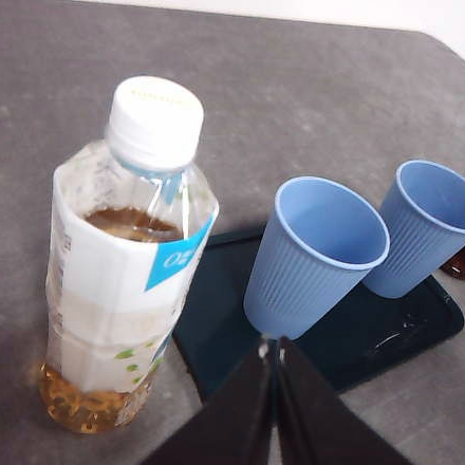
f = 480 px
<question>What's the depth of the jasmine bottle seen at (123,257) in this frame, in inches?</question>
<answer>about 6.8in</answer>
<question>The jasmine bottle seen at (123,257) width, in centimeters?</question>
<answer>about 6.1cm</answer>
